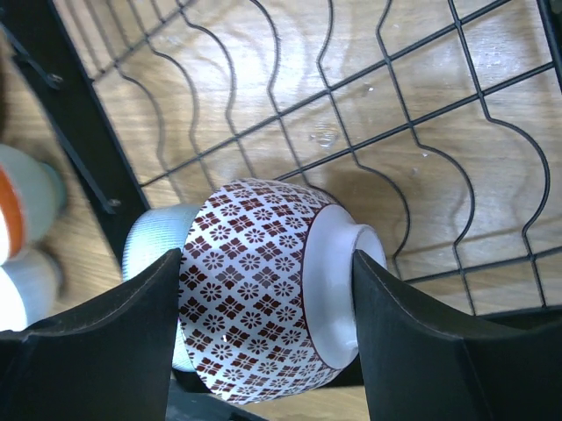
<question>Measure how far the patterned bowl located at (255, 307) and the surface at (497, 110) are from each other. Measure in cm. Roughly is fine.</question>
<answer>17 centimeters</answer>
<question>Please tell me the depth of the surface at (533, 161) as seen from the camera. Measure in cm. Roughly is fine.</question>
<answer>19 centimeters</answer>
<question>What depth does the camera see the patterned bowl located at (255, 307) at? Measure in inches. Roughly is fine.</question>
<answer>5 inches</answer>
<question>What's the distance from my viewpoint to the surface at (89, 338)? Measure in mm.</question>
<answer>68 millimeters</answer>
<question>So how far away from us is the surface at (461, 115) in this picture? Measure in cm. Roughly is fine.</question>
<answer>20 centimeters</answer>
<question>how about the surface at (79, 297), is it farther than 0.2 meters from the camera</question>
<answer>yes</answer>
